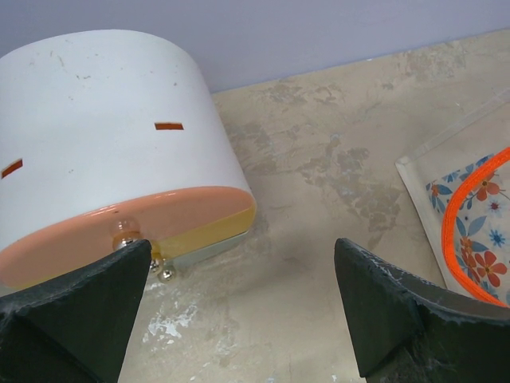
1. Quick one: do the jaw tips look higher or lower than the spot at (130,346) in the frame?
higher
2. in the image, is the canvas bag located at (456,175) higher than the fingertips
yes
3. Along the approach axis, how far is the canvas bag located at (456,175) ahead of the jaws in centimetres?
21.6 centimeters
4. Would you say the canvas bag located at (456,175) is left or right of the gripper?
right
